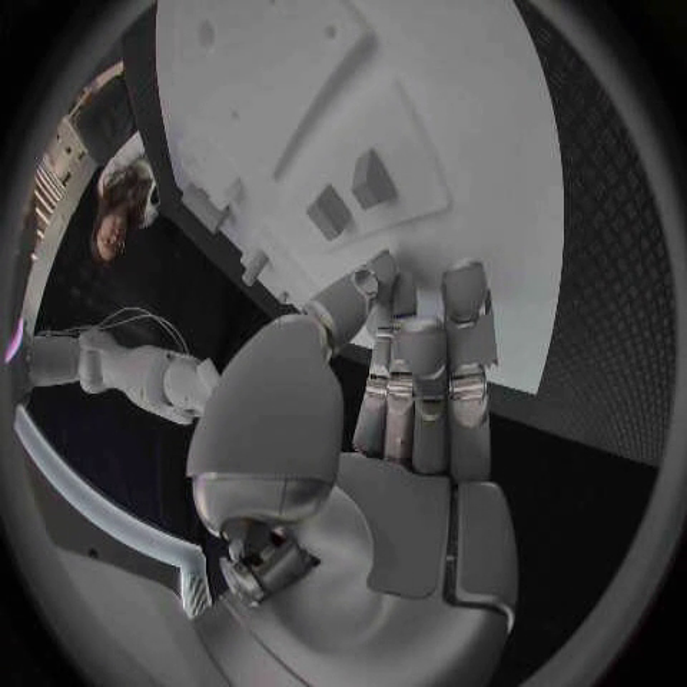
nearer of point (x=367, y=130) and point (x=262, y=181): point (x=367, y=130)
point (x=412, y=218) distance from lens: 9.2 centimeters
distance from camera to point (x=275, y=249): 20.3 centimeters
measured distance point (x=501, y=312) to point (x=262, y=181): 19.7 centimeters
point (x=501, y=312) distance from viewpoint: 10.8 centimeters
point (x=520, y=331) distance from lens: 10.8 centimeters
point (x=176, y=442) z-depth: 103.2 centimeters
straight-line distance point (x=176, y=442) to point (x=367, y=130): 169.1 centimeters
